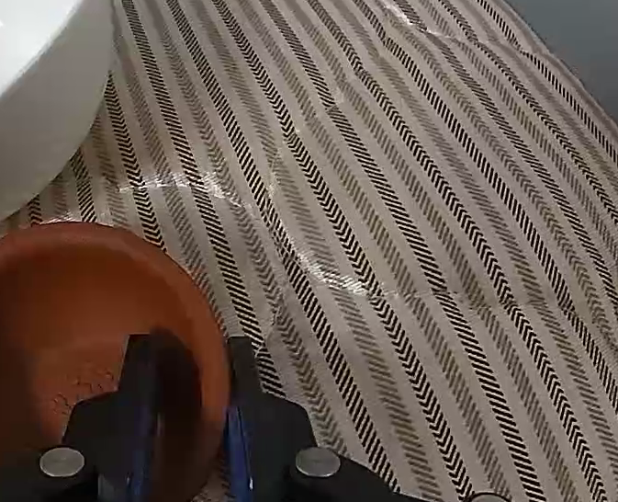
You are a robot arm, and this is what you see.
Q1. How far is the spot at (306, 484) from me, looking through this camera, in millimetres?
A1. ~77 millimetres.

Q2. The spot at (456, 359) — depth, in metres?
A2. ~0.136 metres.

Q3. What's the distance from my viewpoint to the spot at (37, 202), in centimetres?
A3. ~15.3 centimetres.

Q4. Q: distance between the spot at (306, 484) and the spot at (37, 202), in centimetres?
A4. ~12.1 centimetres.

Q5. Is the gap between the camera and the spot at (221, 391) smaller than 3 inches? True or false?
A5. False.

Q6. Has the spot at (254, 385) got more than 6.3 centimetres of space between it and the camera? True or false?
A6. True.

